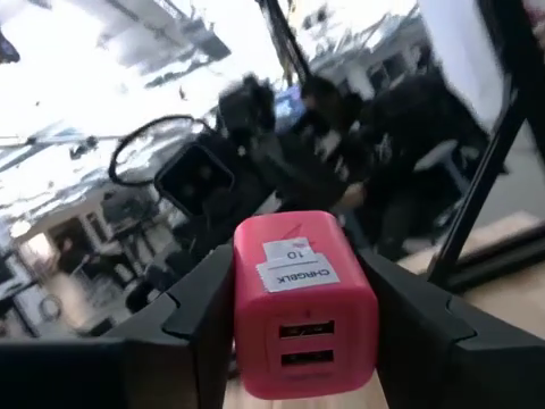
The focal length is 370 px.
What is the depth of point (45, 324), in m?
3.795
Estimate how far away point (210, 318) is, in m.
0.073
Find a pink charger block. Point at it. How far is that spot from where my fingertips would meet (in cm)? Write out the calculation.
Where the fingertips would meet: at (299, 272), depth ~ 11.0 cm
Pink charger block: at (303, 300), depth ~ 7.7 cm
Ahead = object depth - fingertip depth = 7.7 - 11.0 = -3.3 cm
Right of the fingertips ~ -0.2 cm
Down from the fingertips ~ 0.0 cm
Straight-line distance = sqrt(ahead**2 + right**2 + down**2) = sqrt((-3.3)**2 + (-0.2)**2 + 0.0**2) = 3.3 cm
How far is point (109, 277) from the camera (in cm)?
483.0
